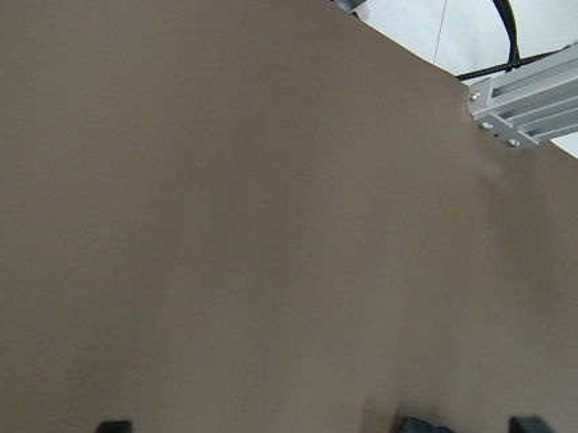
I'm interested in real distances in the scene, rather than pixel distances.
How far is the point at column 80, row 363 away from the point at column 350, row 392?
About 17.0 centimetres.

Which object, the point at column 429, row 304 or the point at column 133, row 335, has more distance to the camera?
The point at column 429, row 304.

So how far is the point at column 403, row 130 from the point at column 133, row 335?
About 25.0 centimetres.

How far does the camera sit from the point at column 51, row 288?
About 30.8 centimetres.

Estimate how far from the lens the point at column 350, row 392 is.
About 39.3 centimetres.

Can you tell how much farther the camera is from the point at column 403, row 130 than from the point at column 195, row 340?
About 11.7 centimetres.

Say the depth of the point at column 80, row 363.
About 30.9 centimetres.

I'd like to know the distance between the point at column 51, row 288 and the point at column 195, row 340.
About 8.4 centimetres.

